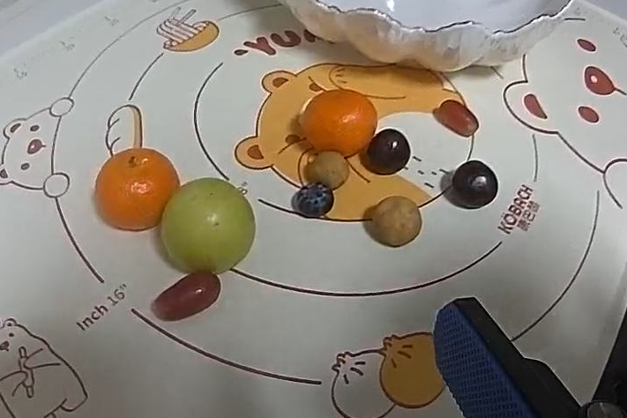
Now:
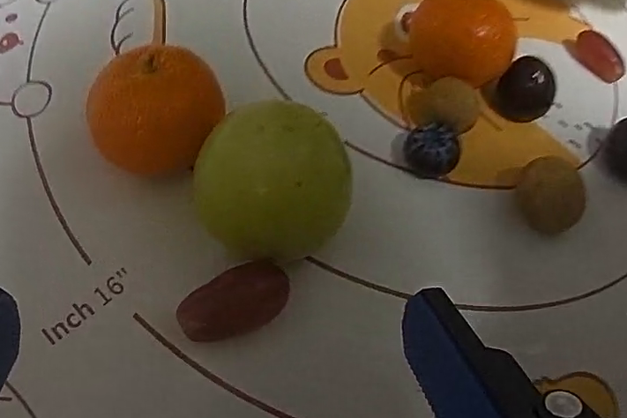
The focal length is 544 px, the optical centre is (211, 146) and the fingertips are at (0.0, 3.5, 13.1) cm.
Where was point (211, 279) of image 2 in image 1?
[171, 285]
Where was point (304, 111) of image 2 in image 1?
[225, 183]
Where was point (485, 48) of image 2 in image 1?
[348, 131]
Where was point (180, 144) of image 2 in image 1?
[153, 209]
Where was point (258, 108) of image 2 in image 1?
[195, 184]
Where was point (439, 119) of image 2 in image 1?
[318, 180]
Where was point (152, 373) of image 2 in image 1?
[143, 341]
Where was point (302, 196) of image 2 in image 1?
[222, 235]
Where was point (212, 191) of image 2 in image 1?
[170, 236]
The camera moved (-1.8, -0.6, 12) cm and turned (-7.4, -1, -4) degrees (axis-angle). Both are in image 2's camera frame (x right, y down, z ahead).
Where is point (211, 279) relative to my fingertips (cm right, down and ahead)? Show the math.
In image 1: (171, 285)
Lens distortion: small
With the camera's turn undone = (171, 285) rotated by (7.4, 1, 4) degrees = (174, 209)
Parallax in y = 209 - 279 = -70 px
Pixels from centre = 209 - 146 = 63 px
Depth = (focal length × move down - pixels from centre × move ahead) / parallax = (544 × (-0.6) - 63 × 12) / (-70) = (-326.4 - 756) / (-70) = -1082.4 / (-70) = 15.5 cm
Right of the camera = (x - centre x) × depth / focal length = (211 - 211) × 15.5 / 544 = 0.0 cm
Down from the camera = (y - centre y) × depth / focal length = (279 - 146) × 15.5 / 544 = 3.8 cm
From the fingertips = (right, down, depth) - fingertips = (0.0, 3.8, 15.5) - (0.0, 3.5, 13.1) = (0.0, 0.3, 2.4) cm
Between the fingers? no
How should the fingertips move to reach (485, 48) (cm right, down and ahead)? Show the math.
In image 1: (348, 131)
Lens distortion: too large to triangulate
Estimated depth ≈ 19.1 cm
Right of the camera ≈ 10.7 cm
Down from the camera ≈ -3.8 cm
From the fingertips = (right, down, depth) - fingertips = (10.7, -3.8, 19.1) - (0.0, 3.5, 13.1) = (10.7, -7.3, 6.0) cm
Between the fingers? no
